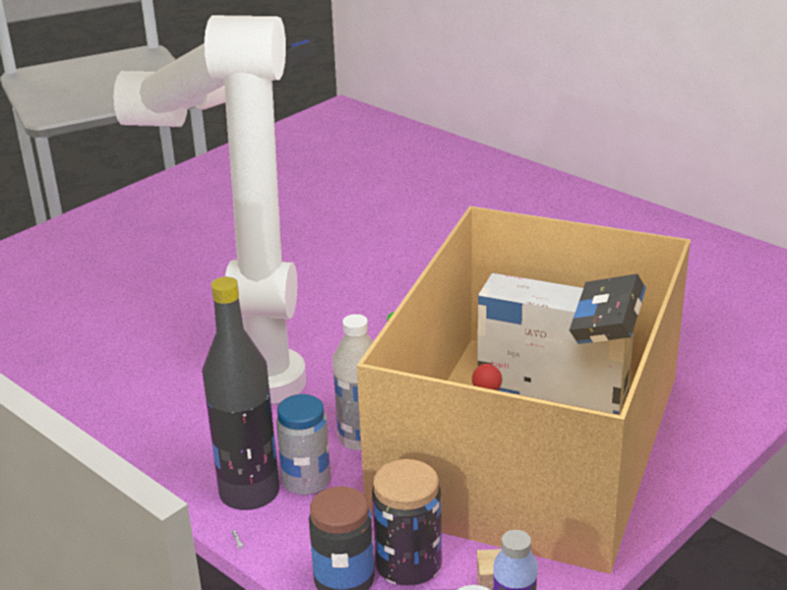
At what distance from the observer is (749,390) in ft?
5.488

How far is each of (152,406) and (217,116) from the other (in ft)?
8.207

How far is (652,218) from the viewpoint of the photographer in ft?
6.870

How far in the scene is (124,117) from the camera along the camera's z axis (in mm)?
1693

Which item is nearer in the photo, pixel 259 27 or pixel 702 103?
pixel 259 27

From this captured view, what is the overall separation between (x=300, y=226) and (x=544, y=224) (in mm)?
585

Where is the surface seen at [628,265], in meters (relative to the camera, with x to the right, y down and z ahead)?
(0.312, -0.040, 1.634)

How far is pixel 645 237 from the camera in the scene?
1604 mm

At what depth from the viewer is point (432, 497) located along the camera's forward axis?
1329 mm

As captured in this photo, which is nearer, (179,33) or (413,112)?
(413,112)

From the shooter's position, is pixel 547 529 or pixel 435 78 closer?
pixel 547 529

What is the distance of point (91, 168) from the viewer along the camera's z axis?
375.1 centimetres

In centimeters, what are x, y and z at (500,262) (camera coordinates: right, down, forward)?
(14.8, -4.6, 170.6)

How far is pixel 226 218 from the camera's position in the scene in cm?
214.1

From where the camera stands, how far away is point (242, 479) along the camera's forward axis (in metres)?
1.472

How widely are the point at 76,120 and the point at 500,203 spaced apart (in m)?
1.234

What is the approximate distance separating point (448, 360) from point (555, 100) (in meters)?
0.703
